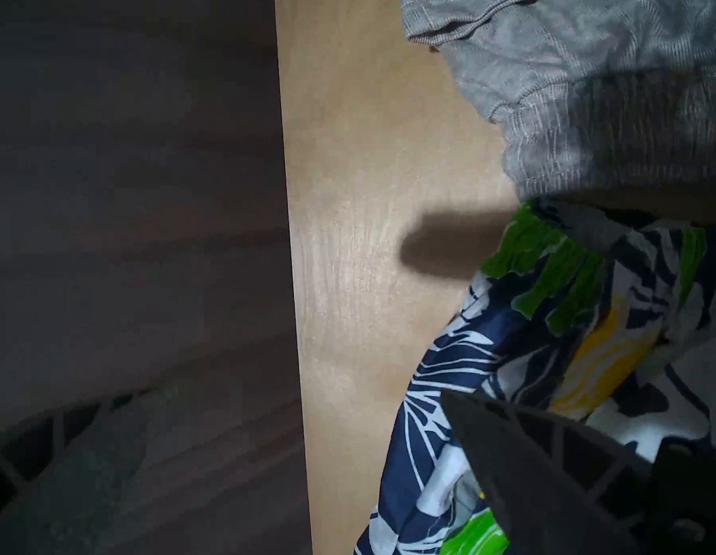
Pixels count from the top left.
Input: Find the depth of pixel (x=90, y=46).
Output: 0.580m
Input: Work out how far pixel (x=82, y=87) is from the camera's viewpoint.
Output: 0.583m
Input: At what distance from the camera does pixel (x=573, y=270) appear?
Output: 0.162m
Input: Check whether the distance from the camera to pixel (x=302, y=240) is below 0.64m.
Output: Yes
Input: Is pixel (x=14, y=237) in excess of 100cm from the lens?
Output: No
